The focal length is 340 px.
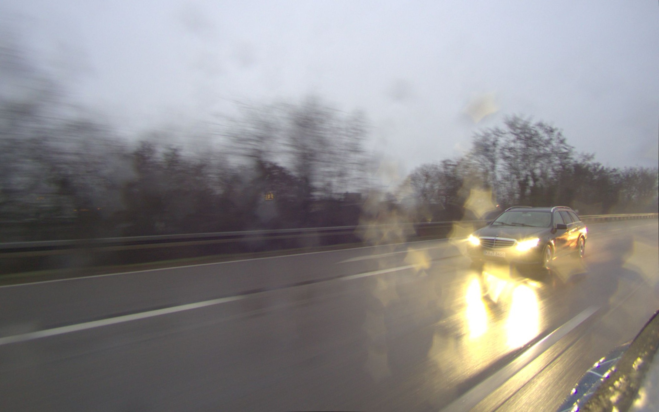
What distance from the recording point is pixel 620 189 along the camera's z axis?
4648cm

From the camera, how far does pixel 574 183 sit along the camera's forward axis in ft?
117

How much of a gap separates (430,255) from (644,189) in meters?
72.5

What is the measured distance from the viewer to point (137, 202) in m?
11.4

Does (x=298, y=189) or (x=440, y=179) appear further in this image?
(x=440, y=179)

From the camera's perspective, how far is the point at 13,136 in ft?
35.5

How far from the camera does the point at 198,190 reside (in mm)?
14020

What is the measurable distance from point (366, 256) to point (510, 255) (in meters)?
3.71

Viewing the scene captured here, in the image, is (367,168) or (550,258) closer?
(550,258)

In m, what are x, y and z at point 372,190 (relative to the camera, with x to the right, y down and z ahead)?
(2.46, -0.57, 17.74)

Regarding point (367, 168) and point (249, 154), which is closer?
point (249, 154)

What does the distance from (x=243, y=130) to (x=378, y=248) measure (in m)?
8.35

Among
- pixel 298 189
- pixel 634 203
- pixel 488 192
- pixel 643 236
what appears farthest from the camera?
pixel 634 203

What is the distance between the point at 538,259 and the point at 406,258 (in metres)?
3.11

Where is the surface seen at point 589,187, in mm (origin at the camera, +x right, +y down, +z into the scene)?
(32613, -1771, 42038)

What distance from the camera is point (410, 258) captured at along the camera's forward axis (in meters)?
9.46

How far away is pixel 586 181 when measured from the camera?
4209 centimetres

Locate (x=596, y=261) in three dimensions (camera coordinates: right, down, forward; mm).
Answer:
(7215, 1523, 9065)

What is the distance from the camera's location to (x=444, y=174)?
29798 millimetres

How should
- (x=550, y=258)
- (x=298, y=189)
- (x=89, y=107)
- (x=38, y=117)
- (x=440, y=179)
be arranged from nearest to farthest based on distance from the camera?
(x=550, y=258)
(x=89, y=107)
(x=38, y=117)
(x=298, y=189)
(x=440, y=179)

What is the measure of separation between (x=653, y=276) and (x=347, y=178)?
38.4 feet

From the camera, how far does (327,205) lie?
18576 millimetres

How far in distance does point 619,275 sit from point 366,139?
12379 mm
